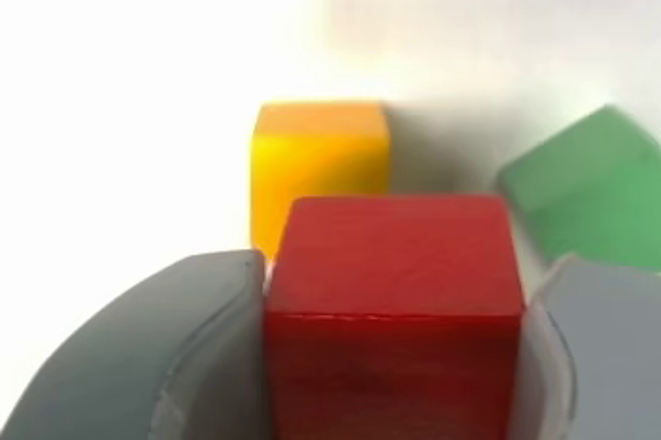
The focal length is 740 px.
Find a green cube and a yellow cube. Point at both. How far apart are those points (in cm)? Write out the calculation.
Green cube: at (597, 195), depth ~ 21.1 cm
Yellow cube: at (312, 148), depth ~ 20.5 cm
Difference in the image plane ~ 8.3 cm
Depth difference = 21.1 - 20.5 = 0.6 cm
Total distance = sqrt(difference in the image plane**2 + depth difference**2) = sqrt(8.3**2 + 0.6**2) = 8.3 cm
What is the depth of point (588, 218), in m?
0.214
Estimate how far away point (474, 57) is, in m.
0.228
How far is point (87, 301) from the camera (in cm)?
28.4
